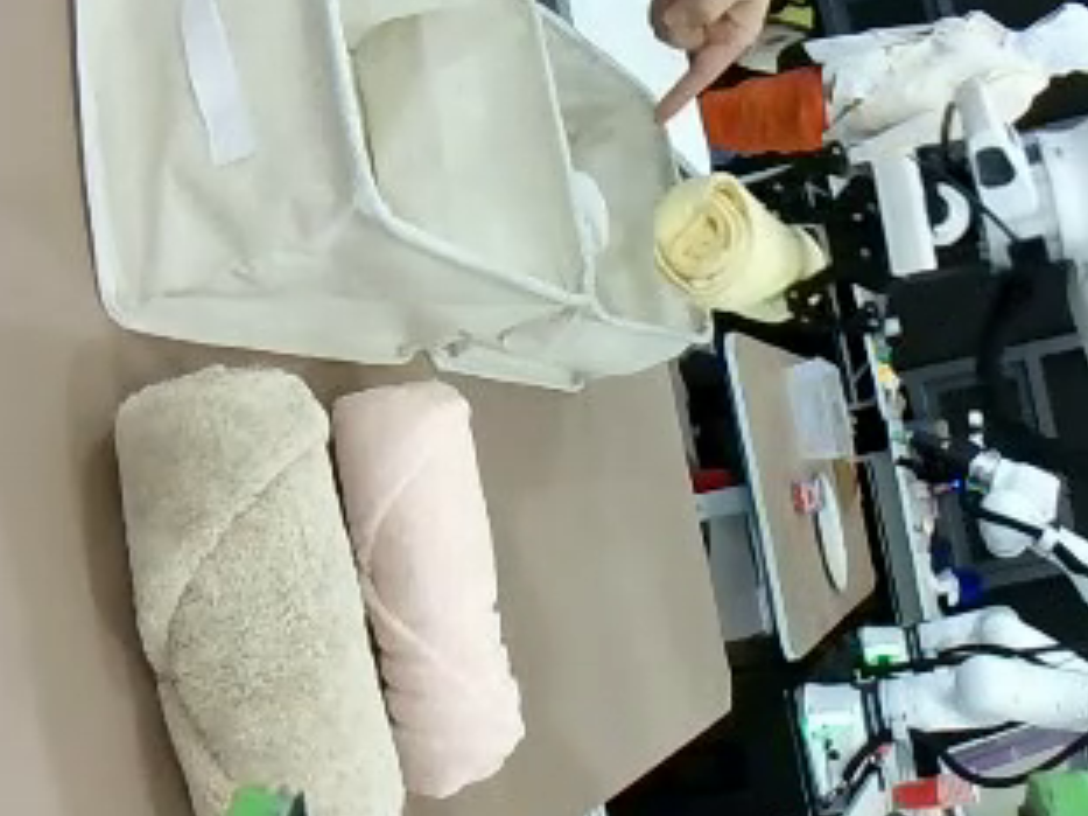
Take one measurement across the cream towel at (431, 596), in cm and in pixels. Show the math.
Actual span ≈ 20.9 cm
Edge pixels: (394, 386), (465, 786)
Span in the image = √((465 − 394)² + (786 − 386)²) = 406 px
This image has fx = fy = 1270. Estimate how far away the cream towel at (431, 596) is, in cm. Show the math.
Distance = focal length × actual span ÷ span in the image = 1270 × 20.9 ÷ 406 = 65.4 cm
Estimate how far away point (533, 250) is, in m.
0.743
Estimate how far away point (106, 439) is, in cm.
49.8
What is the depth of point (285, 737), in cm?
46.4
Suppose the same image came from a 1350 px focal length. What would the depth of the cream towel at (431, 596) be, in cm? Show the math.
Distance = focal length × actual span ÷ span in the image = 1350 × 20.9 ÷ 406 = 69.5 cm
